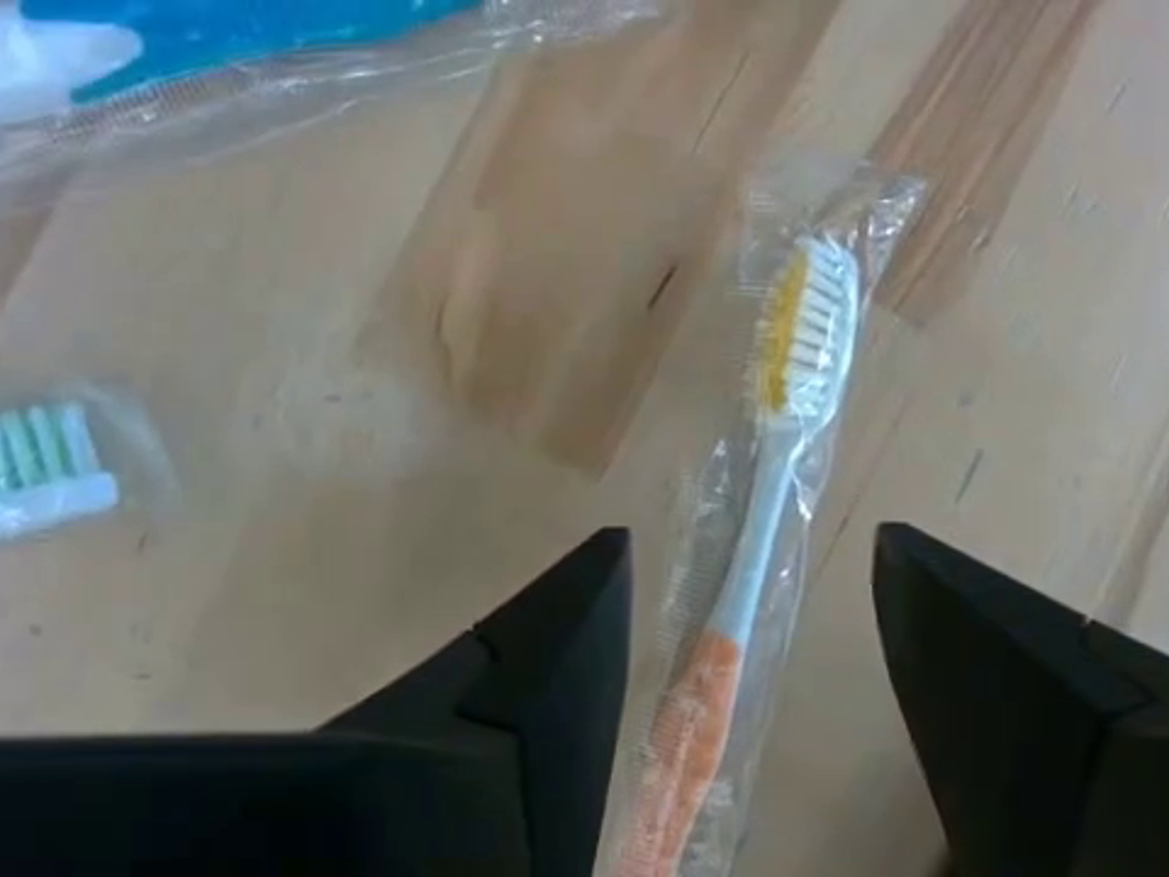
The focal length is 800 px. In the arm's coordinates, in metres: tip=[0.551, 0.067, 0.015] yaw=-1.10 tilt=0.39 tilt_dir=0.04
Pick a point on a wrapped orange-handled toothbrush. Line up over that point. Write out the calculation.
Wrapped orange-handled toothbrush: at (756, 488)
Spot straight below the gripper: (747, 550)
Gap right in the picture ≈ 0.001 m
Gap up in the picture ≈ 0.009 m
Picture right, in the arm's axes = (cos(yaw), sin(yaw)) = (cos(-1.10), sin(-1.10)) = (0.454, -0.891)
Picture up, in the arm's axes = (-sin(yaw), cos(yaw)) = (0.891, 0.454)
Move = gap right * picture right + gap up * picture up = 0.001 * (0.454, -0.891) + 0.009 * (0.891, 0.454) = (0.008, 0.003) m
Goal = tip + move = (0.551, 0.067) + (0.008, 0.003) = (0.559, 0.070) m
Distance to move = sqrt(0.008^2 + 0.003^2) = 0.009 m
Lined up before the move (within 0.02 m)? 0.009 < 0.02, so yes
